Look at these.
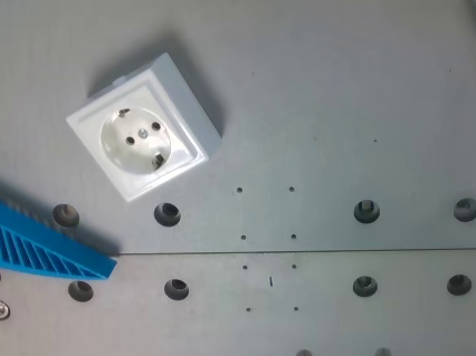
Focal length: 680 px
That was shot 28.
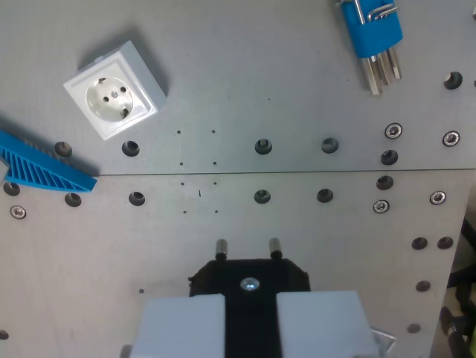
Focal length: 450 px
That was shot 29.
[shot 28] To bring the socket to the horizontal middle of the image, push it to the right.
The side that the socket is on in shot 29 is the left.
